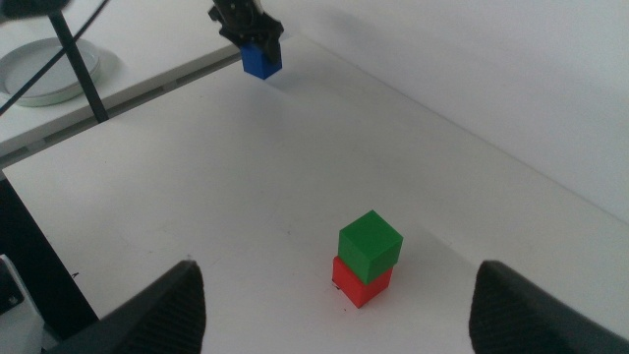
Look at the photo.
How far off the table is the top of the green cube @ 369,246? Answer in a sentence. It reaches 0.110m.
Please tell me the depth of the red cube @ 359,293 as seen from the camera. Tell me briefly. Estimated at 0.512m.
